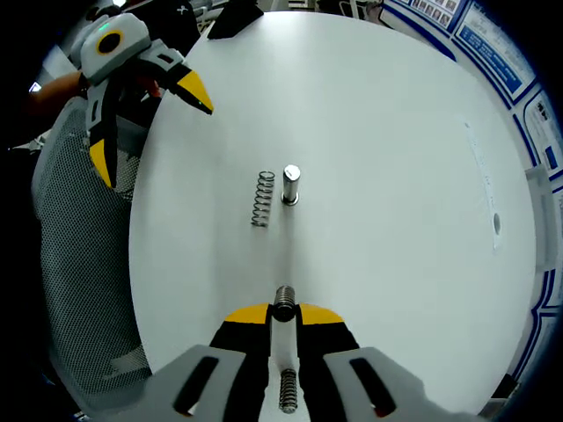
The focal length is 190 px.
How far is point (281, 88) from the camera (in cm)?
21.0
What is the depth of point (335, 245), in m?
0.17
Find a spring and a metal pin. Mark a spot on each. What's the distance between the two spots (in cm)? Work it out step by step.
Spring: pixel (265, 188), depth: about 18.0 cm
Metal pin: pixel (292, 173), depth: about 12.1 cm
Offset across the image: about 2.4 cm
Depth offset = 18.0 - 12.1 = 5.9 cm
Straight-line distance = sqrt(offset across the image^2 + depth offset^2) = sqrt(2.4^2 + 5.9^2) = 6.4 cm
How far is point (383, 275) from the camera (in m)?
0.16
